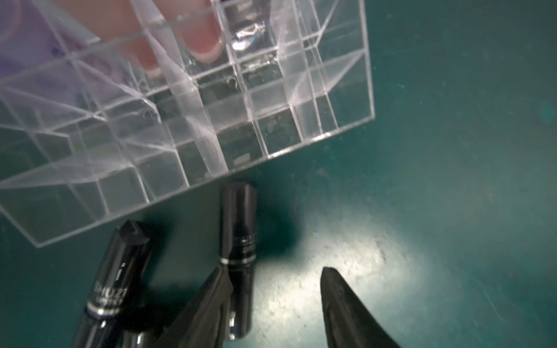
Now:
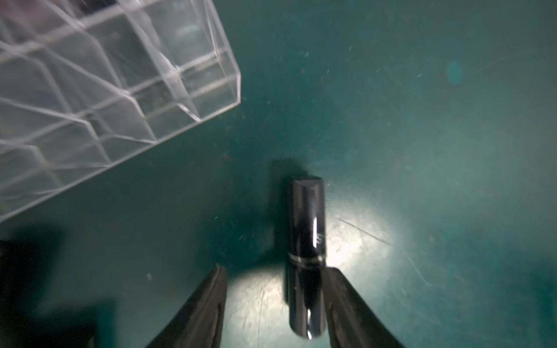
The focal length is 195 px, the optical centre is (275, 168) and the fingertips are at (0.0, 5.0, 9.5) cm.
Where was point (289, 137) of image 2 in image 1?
[378, 160]
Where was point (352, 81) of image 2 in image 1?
[442, 113]
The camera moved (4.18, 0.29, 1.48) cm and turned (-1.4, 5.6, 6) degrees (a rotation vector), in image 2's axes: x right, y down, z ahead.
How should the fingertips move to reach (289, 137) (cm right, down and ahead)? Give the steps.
Same point in image 1: (378, 160)
Lens distortion: small
Corrected for the turn = (378, 160) rotated by (1.4, -5.6, -6) degrees = (353, 146)
Parallax in x = 353 - 289 = 64 px
Pixels from centre = 353 - 275 = 78 px
Depth = (focal length * move right - pixels from centre * move ahead) / parallax = (195 * 4.18 - 78 * 1.48) / 64 = (815.1 - 115.44) / 64 = 699.66 / 64 = 10.9 cm
Right of the camera = (x - centre x) * depth / focal length = (289 - 275) * 10.9 / 195 = 0.8 cm
Down from the camera = (y - centre y) * depth / focal length = (137 - 168) * 10.9 / 195 = -1.7 cm
Offset = (right, down, depth) - fingertips = (0.8, -1.7, 10.9) - (0.0, 5.0, 9.5) = (0.8, -6.7, 1.4) cm
Would the fingertips close on that exact spot? no
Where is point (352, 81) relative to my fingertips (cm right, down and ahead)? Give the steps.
Same point in image 1: (442, 113)
Lens distortion: small
Corrected for the turn = (442, 113) rotated by (1.4, -5.6, -6) degrees = (406, 97)
Parallax in x = 406 - 352 = 54 px
Pixels from centre = 406 - 275 = 131 px
Depth = (focal length * move right - pixels from centre * move ahead) / parallax = (195 * 4.18 - 131 * 1.48) / 54 = (815.1 - 193.88) / 54 = 621.22 / 54 = 11.5 cm
Right of the camera: about 4.5 cm
Down from the camera: about -4.8 cm
Offset = (right, down, depth) - fingertips = (4.5, -4.8, 11.5) - (0.0, 5.0, 9.5) = (4.5, -9.8, 2.0) cm
Would the fingertips close on that exact spot? no
